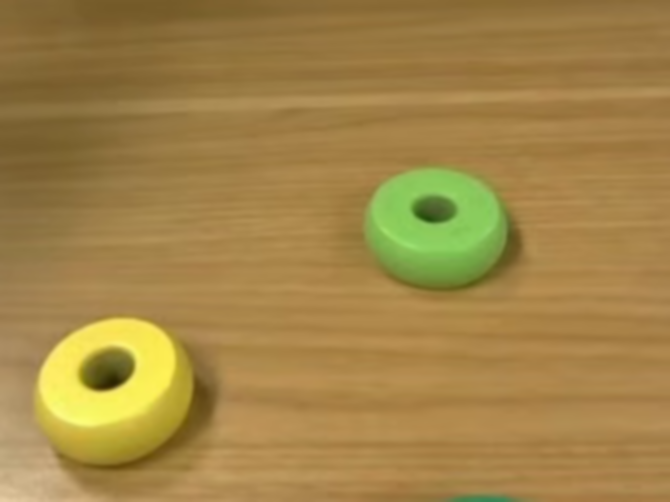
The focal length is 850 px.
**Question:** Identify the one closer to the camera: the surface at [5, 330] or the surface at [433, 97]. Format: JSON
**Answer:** {"result": "surface at [5, 330]"}

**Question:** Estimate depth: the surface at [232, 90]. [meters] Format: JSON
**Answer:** {"result_m": 0.422}

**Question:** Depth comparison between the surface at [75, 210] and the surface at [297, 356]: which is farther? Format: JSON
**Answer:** {"result": "surface at [75, 210]"}

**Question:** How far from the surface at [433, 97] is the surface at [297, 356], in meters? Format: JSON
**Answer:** {"result_m": 0.170}

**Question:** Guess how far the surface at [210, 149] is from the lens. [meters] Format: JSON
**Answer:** {"result_m": 0.385}

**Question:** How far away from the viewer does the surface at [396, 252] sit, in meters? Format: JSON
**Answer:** {"result_m": 0.308}

